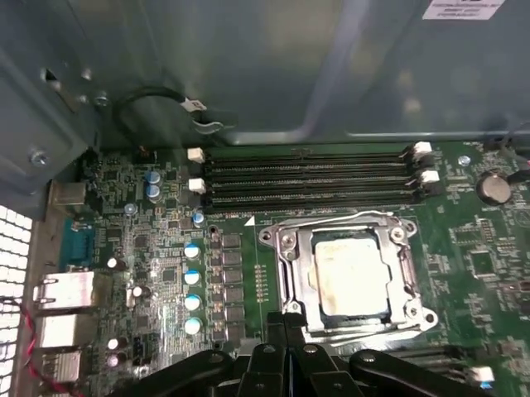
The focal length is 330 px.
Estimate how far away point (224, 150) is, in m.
0.218
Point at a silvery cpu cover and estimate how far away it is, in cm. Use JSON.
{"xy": [303, 268], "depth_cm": 19.2}
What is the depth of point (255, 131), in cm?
21.6
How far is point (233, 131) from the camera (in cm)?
21.3
